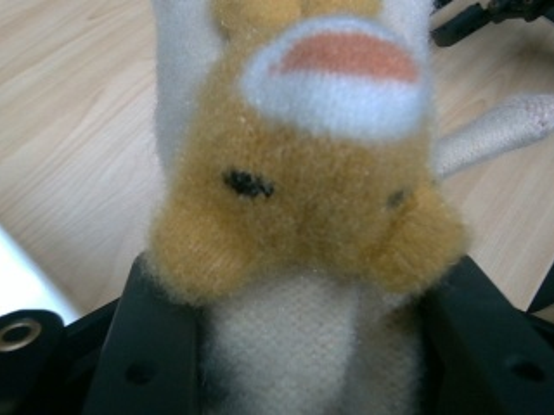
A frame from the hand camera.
Order the spot at pixel (x=19, y=159) and the spot at pixel (x=390, y=104) by distance to the camera: which is closest?
1: the spot at pixel (x=19, y=159)
2: the spot at pixel (x=390, y=104)
2
How far is the spot at pixel (x=220, y=384) located from the spot at pixel (x=113, y=225)?
1: 0.311 m
2: 0.212 m
3: 0.455 m
2
Is it the case that the spot at pixel (x=220, y=384) lies farther from the camera than the spot at pixel (x=513, y=263)?
1: No
2: Yes
1
